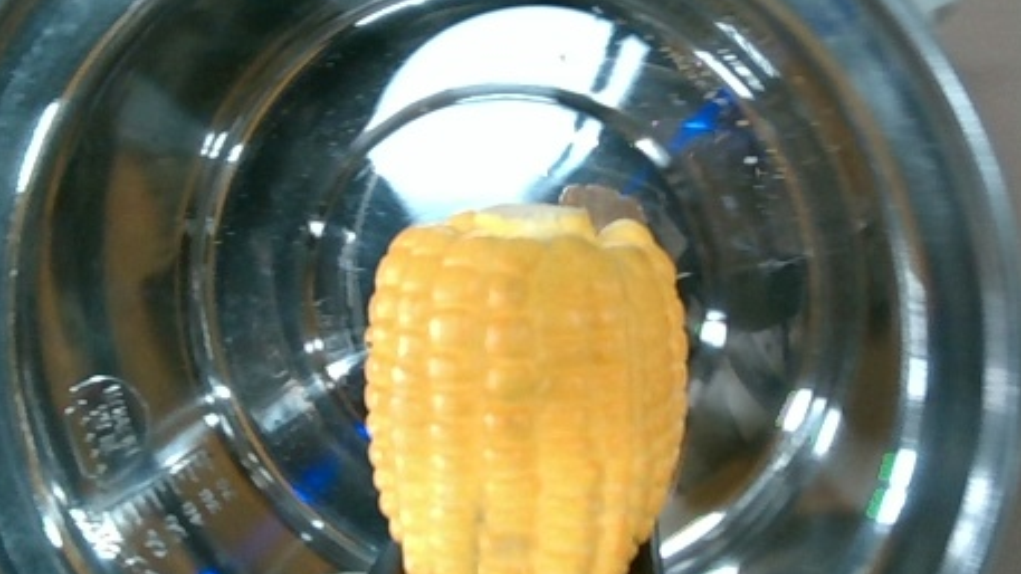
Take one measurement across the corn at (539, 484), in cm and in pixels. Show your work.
True span ≈ 4.2 cm
Endpoints: (376, 484), (669, 484)
Apparent span = 669 - 376 = 293 px
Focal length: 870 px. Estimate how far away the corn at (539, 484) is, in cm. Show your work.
Depth = focal length * true span / apparent span = 870 * 4.2 / 293 = 12.5 cm
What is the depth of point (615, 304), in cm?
11.9
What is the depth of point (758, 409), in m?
0.240
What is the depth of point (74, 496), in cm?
21.2
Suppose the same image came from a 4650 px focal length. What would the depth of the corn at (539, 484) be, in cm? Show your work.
Depth = focal length * true span / apparent span = 4650 * 4.2 / 293 = 66.7 cm
